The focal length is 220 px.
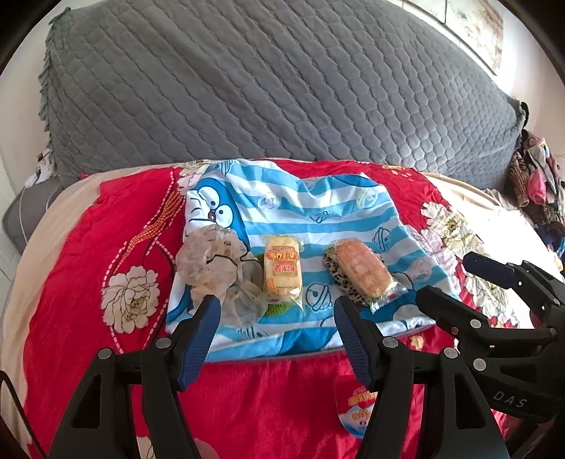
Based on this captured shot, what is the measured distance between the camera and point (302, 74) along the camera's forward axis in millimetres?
399

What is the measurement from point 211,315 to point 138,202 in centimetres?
32.2

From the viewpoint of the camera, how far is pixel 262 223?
328mm

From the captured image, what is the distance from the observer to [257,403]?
17.2 centimetres

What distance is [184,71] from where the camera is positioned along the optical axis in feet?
1.12

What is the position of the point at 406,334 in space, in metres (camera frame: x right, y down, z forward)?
(0.140, 0.102, 0.196)

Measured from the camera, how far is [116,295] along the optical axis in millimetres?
211

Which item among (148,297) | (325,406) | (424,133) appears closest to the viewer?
(325,406)

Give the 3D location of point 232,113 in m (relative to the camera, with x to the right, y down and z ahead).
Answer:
(-0.108, -0.298, 0.437)

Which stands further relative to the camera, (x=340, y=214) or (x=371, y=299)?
(x=340, y=214)

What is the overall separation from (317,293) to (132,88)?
0.58 m

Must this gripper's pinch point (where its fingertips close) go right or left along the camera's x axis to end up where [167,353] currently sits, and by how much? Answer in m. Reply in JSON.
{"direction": "left", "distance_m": 0.042}

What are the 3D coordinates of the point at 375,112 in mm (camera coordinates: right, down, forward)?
(265, -356, 479)

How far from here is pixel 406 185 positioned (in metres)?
0.42

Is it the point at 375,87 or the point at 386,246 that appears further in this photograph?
the point at 375,87

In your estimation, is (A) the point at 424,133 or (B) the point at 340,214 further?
(A) the point at 424,133

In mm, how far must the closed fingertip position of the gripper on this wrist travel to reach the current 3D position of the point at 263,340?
72

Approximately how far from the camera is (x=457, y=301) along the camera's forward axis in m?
0.09

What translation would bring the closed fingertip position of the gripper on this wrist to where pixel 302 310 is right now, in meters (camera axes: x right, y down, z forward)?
(0.026, 0.043, 0.111)

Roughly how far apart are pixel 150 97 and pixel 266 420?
618mm

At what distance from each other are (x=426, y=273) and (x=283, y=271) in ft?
0.59

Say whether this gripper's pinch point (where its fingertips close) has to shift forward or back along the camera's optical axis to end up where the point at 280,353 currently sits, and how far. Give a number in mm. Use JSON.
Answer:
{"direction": "forward", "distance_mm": 50}

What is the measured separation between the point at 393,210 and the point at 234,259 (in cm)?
25.4

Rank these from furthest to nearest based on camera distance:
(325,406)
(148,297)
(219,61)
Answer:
(219,61)
(148,297)
(325,406)

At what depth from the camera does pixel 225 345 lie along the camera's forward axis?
0.17 metres

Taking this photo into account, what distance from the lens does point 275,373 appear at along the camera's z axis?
0.643ft

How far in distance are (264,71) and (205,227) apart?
15.92 inches
